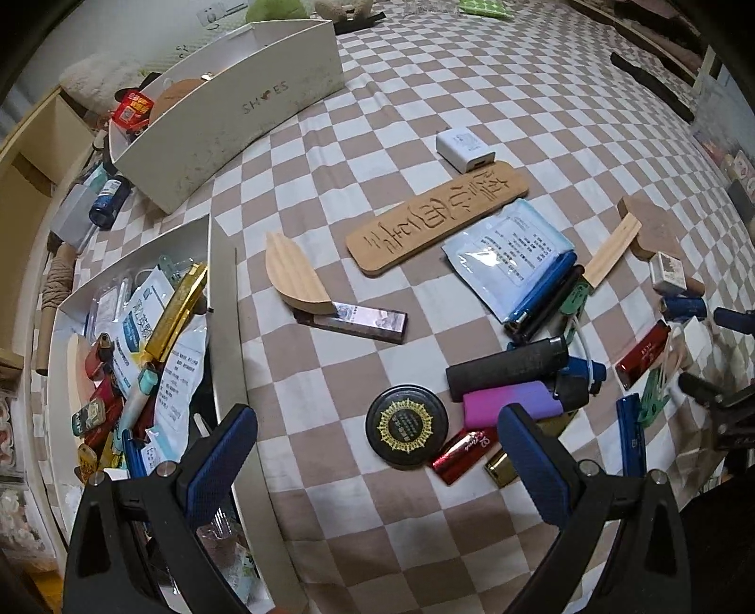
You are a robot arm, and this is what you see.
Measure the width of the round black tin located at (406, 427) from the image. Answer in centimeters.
4.8 cm
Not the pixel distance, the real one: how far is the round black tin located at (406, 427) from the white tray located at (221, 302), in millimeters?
149 mm
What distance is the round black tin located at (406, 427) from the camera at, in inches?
6.2 in
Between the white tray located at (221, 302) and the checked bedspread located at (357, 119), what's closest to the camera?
the white tray
